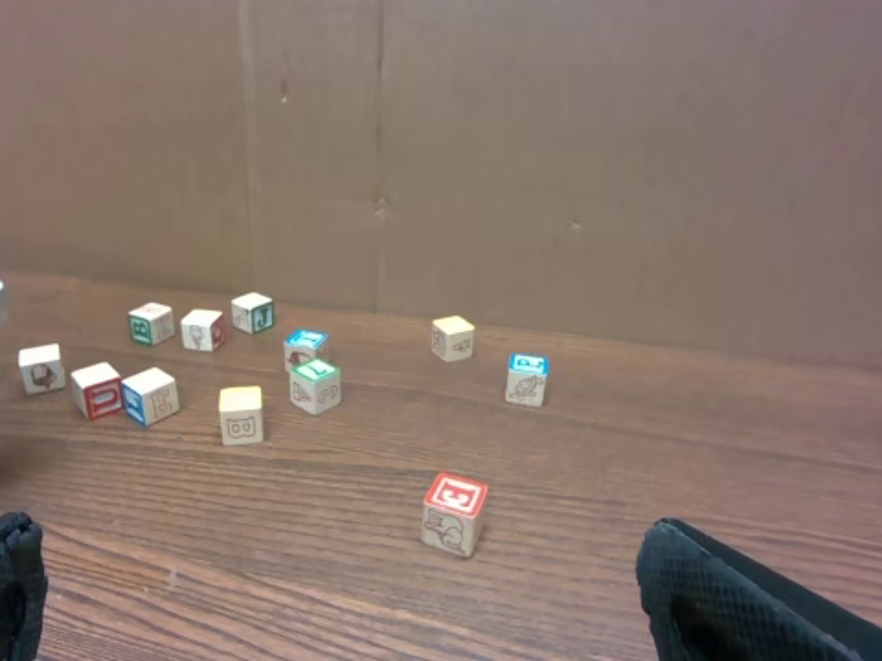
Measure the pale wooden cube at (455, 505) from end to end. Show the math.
Real size ≈ 4.1 cm
Opposite edges: (444, 549), (462, 478)
Size in pixels = √((462 - 444)² + (549 - 478)²) = 73 px
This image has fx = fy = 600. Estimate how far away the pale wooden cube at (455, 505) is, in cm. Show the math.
Depth = focal length × real size / size in pixels = 600 × 4.1 / 73 = 33.7 cm
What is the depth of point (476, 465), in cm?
41.1
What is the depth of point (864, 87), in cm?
45.9
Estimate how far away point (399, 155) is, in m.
0.584
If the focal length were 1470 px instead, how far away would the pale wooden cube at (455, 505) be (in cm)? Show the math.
Depth = focal length × real size / size in pixels = 1470 × 4.1 / 73 = 82.6 cm
